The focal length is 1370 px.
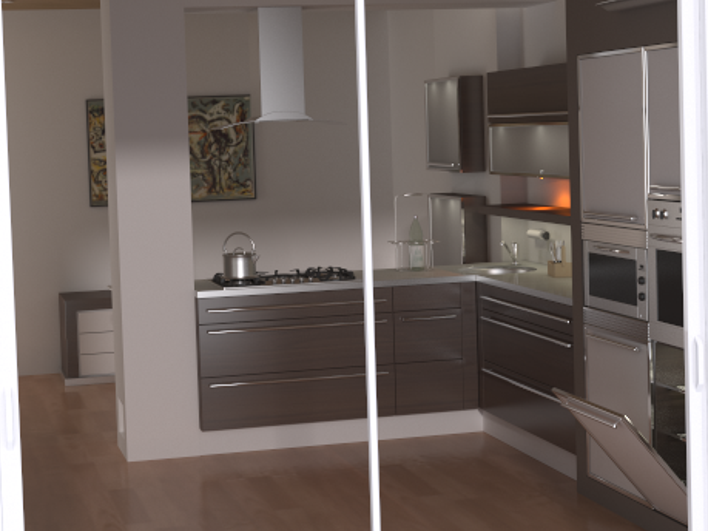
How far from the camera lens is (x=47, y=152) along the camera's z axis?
9.94 meters

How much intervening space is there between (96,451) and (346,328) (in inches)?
61.3

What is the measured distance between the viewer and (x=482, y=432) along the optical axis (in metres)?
7.91

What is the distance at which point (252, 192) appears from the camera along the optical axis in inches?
410

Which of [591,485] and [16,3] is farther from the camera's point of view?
[16,3]

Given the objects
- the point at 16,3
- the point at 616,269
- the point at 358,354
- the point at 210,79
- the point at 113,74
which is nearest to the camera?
the point at 616,269

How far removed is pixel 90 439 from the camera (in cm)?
791

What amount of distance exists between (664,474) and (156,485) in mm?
2631

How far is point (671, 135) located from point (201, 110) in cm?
526

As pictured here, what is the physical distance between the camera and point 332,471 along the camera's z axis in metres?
7.09

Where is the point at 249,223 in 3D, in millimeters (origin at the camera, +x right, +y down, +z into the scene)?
(-804, -324, 10448)

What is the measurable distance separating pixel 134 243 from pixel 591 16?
2.67 metres

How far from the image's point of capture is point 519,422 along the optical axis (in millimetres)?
7335

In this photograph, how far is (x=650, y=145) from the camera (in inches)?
228

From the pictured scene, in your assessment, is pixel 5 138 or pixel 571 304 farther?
pixel 571 304

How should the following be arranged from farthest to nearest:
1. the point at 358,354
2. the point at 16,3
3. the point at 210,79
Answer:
the point at 210,79
the point at 16,3
the point at 358,354

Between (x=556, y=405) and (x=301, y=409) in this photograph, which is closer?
(x=556, y=405)

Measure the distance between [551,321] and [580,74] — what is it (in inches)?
50.0

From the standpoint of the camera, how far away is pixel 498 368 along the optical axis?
24.7 feet

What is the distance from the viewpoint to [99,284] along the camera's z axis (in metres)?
10.1

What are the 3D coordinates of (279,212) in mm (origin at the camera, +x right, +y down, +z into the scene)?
(-571, -410, 10516)

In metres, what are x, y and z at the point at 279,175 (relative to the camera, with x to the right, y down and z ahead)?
(-0.57, -0.69, 10.48)

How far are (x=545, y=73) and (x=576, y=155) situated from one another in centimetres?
104
